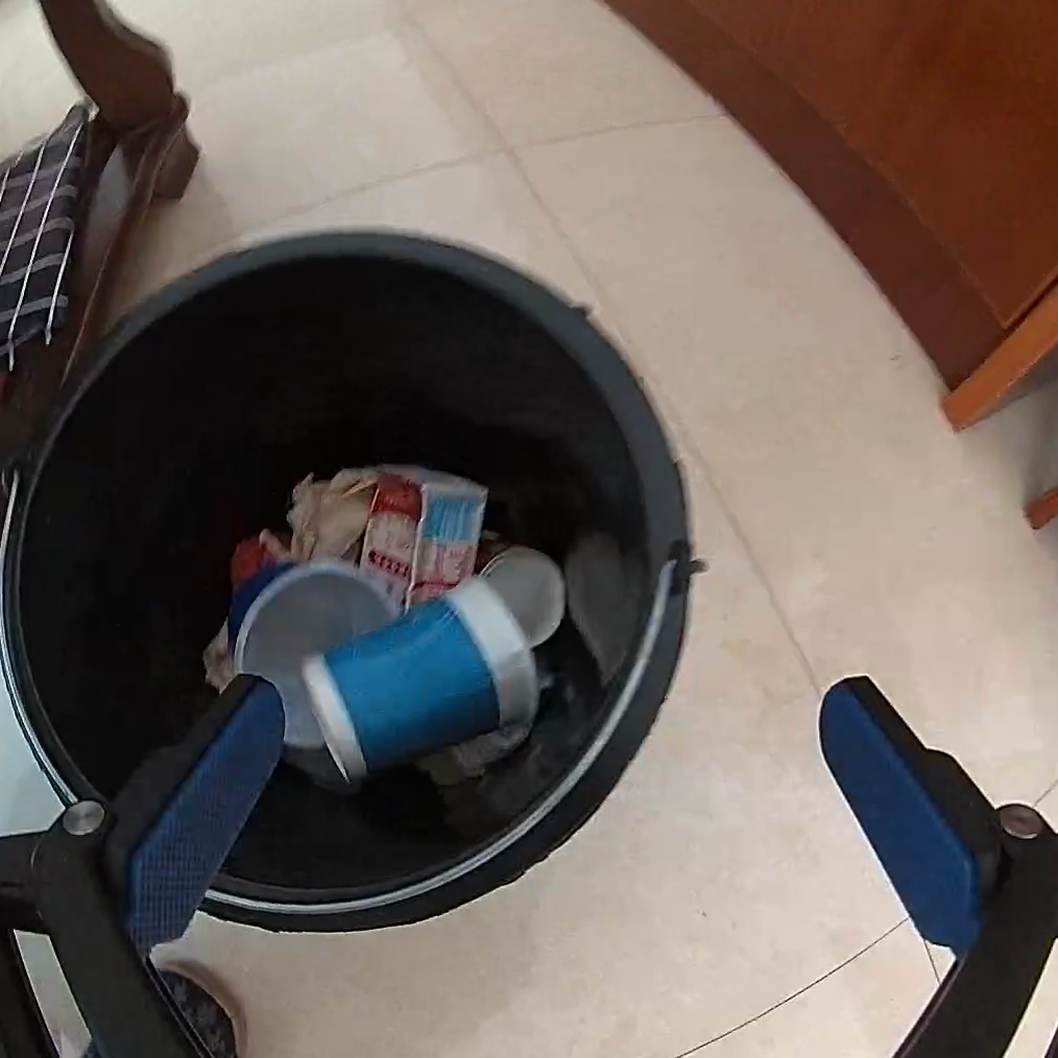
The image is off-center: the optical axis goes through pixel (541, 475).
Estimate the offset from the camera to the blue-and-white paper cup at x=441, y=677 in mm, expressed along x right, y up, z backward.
(-43, -72, -244)
